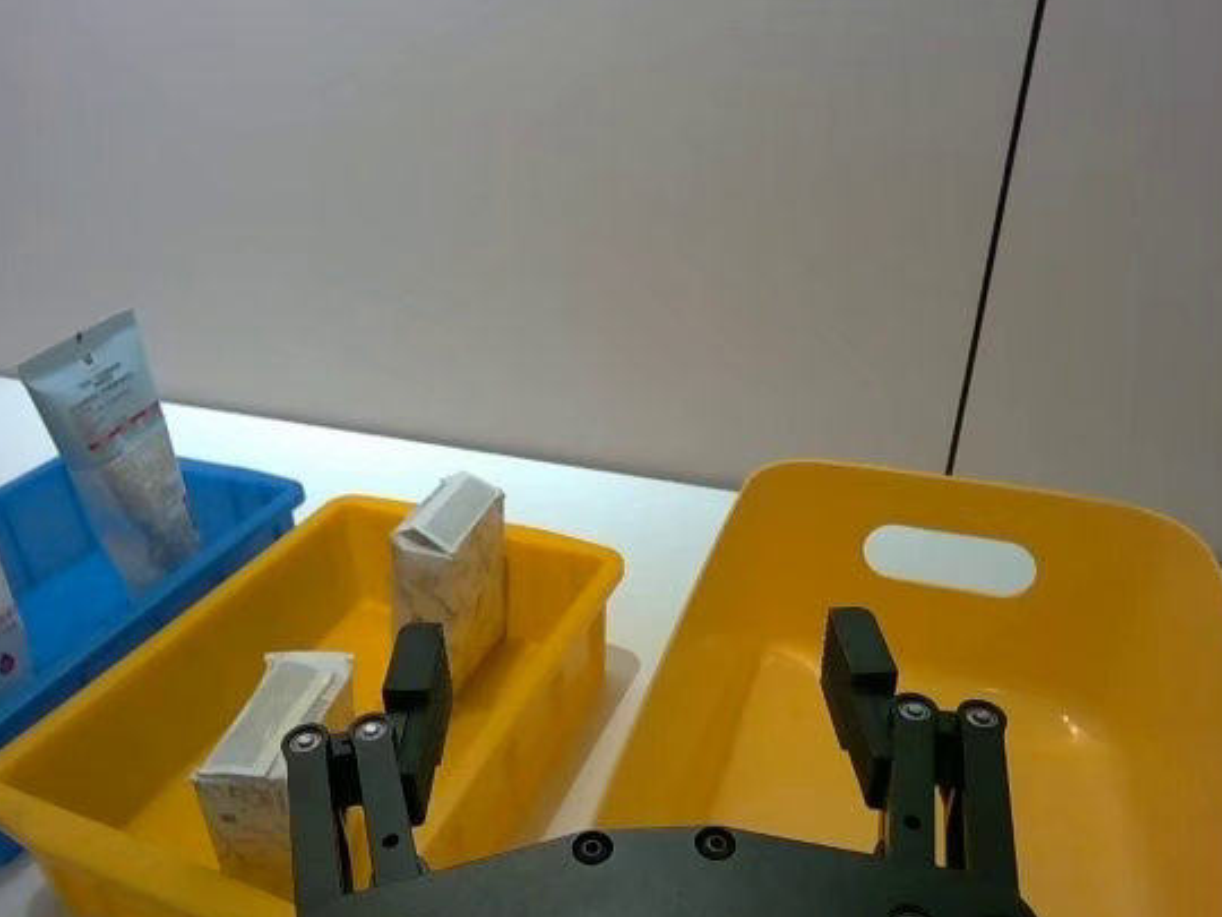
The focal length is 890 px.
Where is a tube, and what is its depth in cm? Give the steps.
Position in the image: (91, 383)
Edge pixels: (72, 479), (168, 433)
Size in the image = sqrt((168 - 72)^2 + (479 - 433)^2) = 106 px
Actual size: about 5.4 cm
Depth = focal length * actual size / size in the image = 890 * 5.4 / 106 = 45.3 cm
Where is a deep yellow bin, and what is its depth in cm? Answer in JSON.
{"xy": [1168, 823], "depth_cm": 35.9}
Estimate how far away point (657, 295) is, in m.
0.613
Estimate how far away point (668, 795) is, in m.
0.348
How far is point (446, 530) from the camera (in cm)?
41.4
